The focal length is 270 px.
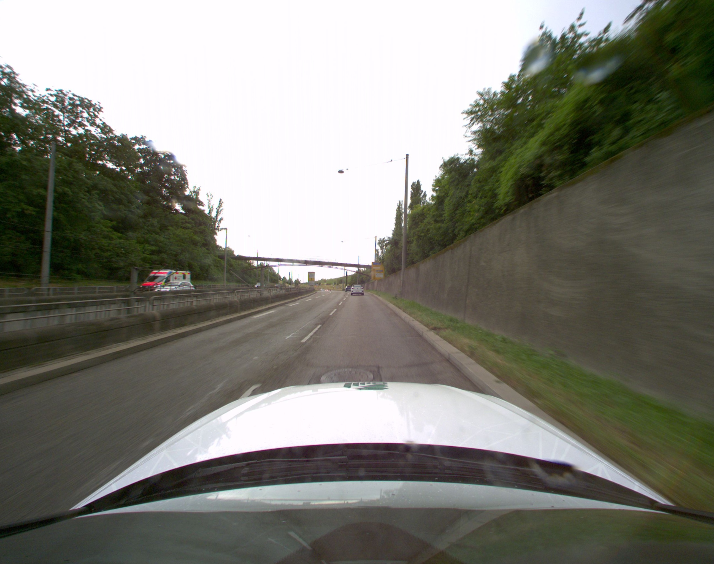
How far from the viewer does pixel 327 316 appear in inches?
481

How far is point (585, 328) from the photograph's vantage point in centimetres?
387

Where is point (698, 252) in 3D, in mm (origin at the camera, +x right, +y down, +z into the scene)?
(3336, -273, 2646)

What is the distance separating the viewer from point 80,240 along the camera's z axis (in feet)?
74.7

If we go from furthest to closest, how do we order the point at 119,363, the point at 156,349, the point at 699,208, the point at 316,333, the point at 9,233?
the point at 9,233 → the point at 316,333 → the point at 156,349 → the point at 119,363 → the point at 699,208

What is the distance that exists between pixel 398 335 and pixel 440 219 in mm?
10499

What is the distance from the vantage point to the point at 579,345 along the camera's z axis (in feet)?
13.0

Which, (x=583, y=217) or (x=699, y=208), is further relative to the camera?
(x=583, y=217)

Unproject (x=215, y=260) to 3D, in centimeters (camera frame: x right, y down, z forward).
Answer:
(-3189, -424, 5829)

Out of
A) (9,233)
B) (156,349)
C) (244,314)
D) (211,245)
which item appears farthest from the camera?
(211,245)

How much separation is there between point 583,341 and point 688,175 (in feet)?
7.39

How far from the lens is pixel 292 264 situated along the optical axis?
68.2 m

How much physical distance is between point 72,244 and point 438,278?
29.7m

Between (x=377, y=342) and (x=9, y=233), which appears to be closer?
(x=377, y=342)

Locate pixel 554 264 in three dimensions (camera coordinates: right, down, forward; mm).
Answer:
(3363, -268, 4676)

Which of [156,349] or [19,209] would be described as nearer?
[156,349]

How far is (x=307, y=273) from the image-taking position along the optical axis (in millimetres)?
60366

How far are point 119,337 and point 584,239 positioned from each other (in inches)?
374

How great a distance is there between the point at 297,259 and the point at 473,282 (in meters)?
62.8

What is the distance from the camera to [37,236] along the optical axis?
20.6 meters

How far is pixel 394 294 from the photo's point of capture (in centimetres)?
2651

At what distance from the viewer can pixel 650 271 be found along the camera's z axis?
10.1ft

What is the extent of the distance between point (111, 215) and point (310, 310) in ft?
98.1
